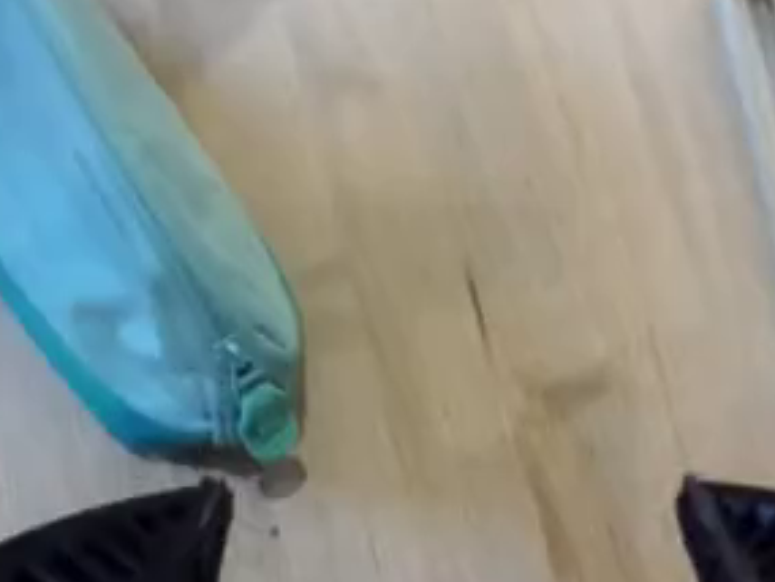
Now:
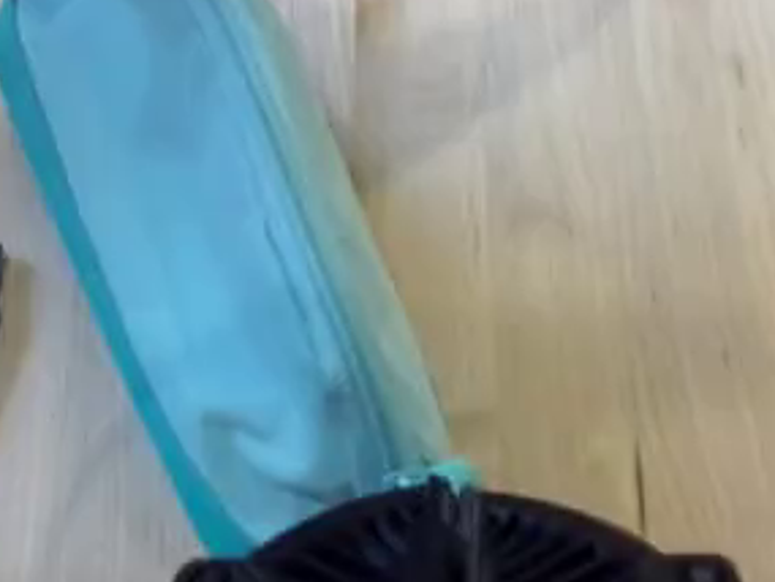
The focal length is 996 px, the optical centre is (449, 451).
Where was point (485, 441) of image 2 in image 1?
[336, 286]
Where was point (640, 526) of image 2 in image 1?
[482, 335]
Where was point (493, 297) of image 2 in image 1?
[321, 160]
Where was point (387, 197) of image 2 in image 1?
[208, 84]
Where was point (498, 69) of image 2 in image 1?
out of view
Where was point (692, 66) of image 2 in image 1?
out of view
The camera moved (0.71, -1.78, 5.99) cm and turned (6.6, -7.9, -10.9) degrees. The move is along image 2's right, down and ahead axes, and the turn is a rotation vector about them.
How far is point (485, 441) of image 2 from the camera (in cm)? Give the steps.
Same point in image 1: (336, 286)
Lens distortion: small
Without the rotation = (336, 286) rotated by (-6.6, 7.9, 10.9) degrees = (496, 397)
Shift in y = 397 - 441 = -44 px
Pixels from centre = 397 - 451 = -54 px
Depth = (focal length * move down - pixels from centre * move ahead) / shift = (996 * (-1.78) - (-54) * 5.99) / (-44) = (-1772.88 - (-323.46)) / (-44) = -1449.42 / (-44) = 32.9 cm
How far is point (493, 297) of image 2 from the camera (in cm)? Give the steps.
Same point in image 1: (321, 160)
Lens distortion: small
Without the rotation = (321, 160) rotated by (-6.6, 7.9, 10.9) degrees = (505, 276)
Shift in y = 276 - 297 = -21 px
Pixels from centre = 276 - 451 = -175 px
Depth = (focal length * move down - pixels from centre * move ahead) / shift = (996 * (-1.78) - (-175) * 5.99) / (-21) = (-1772.88 - (-1048.25)) / (-21) = -724.63 / (-21) = 34.5 cm
